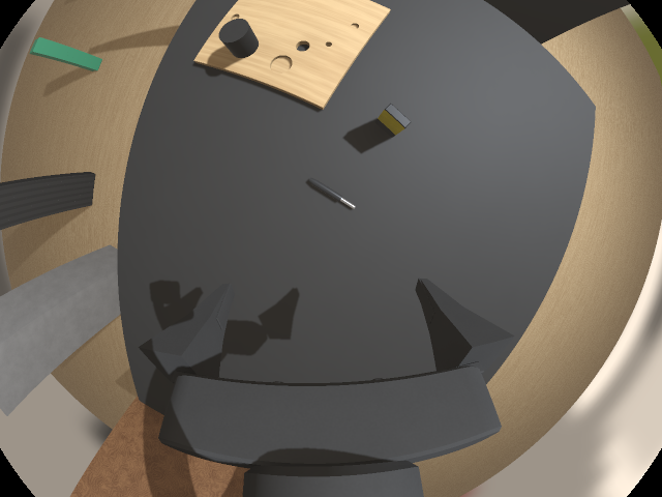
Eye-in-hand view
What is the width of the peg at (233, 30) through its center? 3.3 centimeters.
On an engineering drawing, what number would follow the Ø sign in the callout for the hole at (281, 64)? 2.5 centimeters.
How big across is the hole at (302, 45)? 1.5 centimeters.
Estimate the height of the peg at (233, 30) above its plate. 3.8 centimeters.
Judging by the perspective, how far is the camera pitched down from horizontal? 74 degrees.
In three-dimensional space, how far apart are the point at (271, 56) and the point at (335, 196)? 17.6 centimeters.
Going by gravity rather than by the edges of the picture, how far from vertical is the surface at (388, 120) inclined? 1 degree.
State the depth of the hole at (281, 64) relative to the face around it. 0.5 centimeters.
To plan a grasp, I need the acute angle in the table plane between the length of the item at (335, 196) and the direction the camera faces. 59 degrees.
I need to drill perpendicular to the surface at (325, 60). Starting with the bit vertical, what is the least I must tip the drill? 0 degrees.
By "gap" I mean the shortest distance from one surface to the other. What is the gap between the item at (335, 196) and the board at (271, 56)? 7.5 centimeters.
